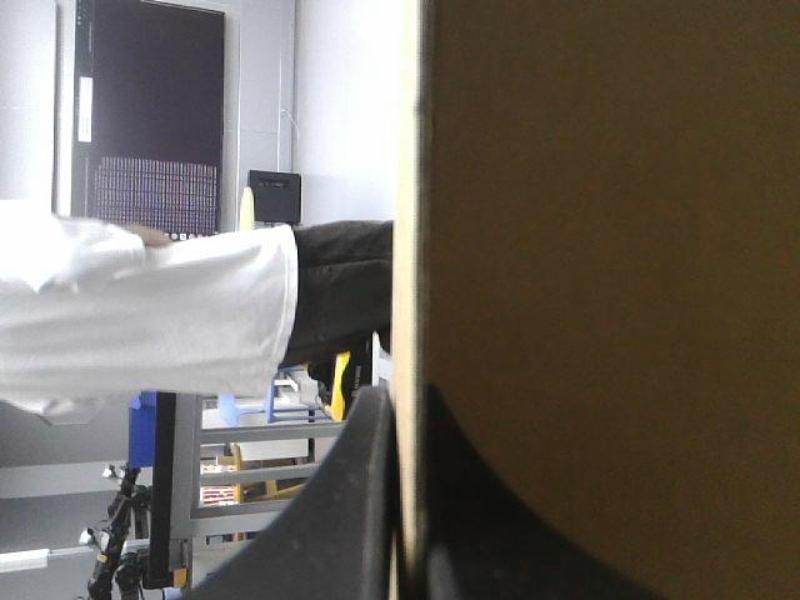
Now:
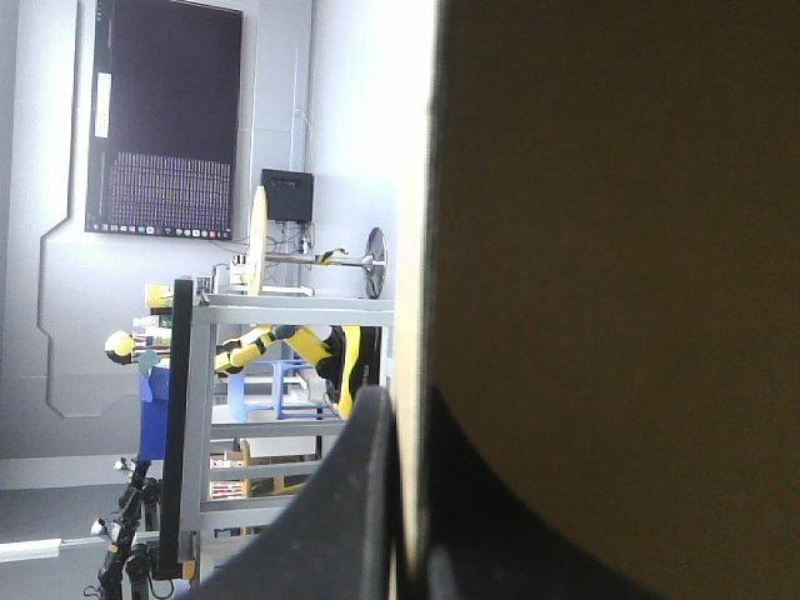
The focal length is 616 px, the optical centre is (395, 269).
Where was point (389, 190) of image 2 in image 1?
[377, 190]
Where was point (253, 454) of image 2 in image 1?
[244, 458]
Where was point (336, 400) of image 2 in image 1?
[328, 402]
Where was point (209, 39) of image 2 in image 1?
[192, 40]
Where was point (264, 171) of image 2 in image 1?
[251, 173]
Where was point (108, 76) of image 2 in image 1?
[89, 80]
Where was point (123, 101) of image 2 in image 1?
[106, 105]
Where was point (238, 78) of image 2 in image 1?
[222, 79]
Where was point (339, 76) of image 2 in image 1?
[324, 76]
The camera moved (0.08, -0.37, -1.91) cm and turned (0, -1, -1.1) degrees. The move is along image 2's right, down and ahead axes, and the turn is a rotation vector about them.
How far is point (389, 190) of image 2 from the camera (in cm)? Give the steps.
In image 1: (377, 190)
Lens distortion: small
Corrected for the turn = (377, 190) rotated by (0, 1, 1.1) degrees = (389, 190)
Disparity in x = 389 - 389 = 0 px, too small to triangulate
Depth by eye ≈ 356.2 cm
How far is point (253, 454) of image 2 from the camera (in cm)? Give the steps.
In image 1: (244, 458)
Lens distortion: small
Corrected for the turn = (244, 458) rotated by (0, 1, 1.1) degrees = (252, 454)
Disparity in x = 252 - 253 = -1 px, too small to triangulate
Depth by eye ≈ 352.6 cm
